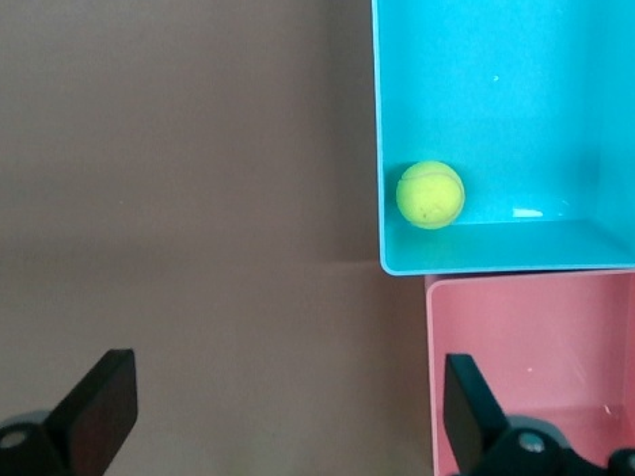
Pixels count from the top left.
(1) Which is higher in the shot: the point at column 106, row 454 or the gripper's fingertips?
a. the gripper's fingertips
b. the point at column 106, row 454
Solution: a
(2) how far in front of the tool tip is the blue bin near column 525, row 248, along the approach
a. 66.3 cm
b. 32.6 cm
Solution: b
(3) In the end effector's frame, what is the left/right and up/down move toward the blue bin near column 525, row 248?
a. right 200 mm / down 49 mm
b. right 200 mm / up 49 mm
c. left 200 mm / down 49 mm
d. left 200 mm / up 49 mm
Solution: a
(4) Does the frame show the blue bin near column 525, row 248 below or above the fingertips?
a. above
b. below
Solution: a
